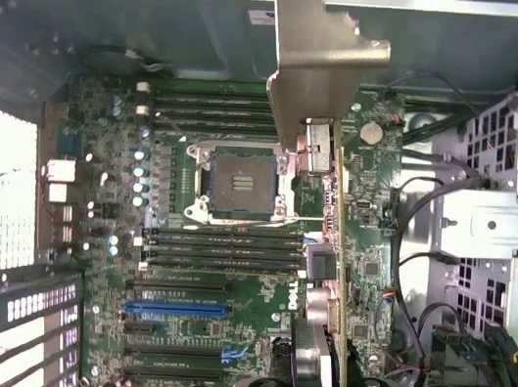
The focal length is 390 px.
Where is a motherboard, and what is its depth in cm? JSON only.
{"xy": [205, 227], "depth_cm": 35.0}
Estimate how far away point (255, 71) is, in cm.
32.7
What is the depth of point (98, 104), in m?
0.345
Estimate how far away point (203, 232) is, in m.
0.347
